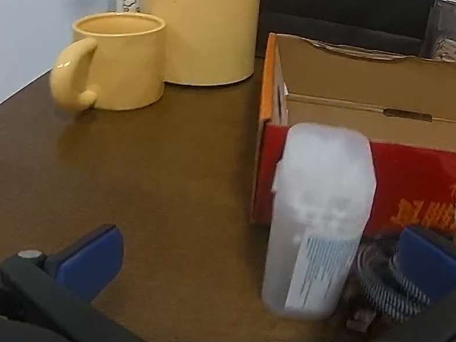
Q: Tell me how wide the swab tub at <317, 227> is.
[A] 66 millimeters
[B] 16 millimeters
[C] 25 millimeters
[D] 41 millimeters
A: [D] 41 millimeters
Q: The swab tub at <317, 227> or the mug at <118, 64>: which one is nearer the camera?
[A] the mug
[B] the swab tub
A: [B] the swab tub
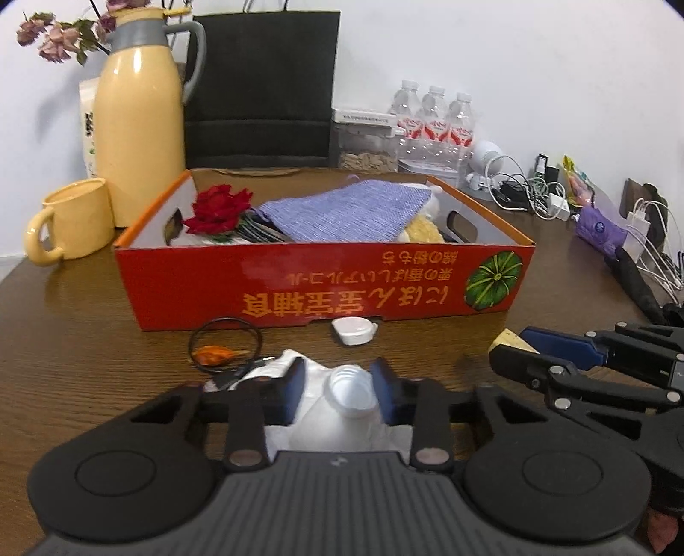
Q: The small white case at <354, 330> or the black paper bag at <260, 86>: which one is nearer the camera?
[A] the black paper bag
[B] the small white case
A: [B] the small white case
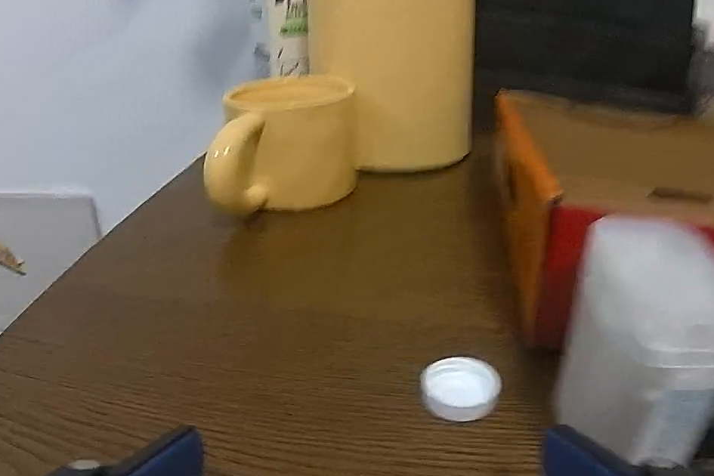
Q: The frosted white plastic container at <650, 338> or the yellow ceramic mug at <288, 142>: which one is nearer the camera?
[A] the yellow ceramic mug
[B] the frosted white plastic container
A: [B] the frosted white plastic container
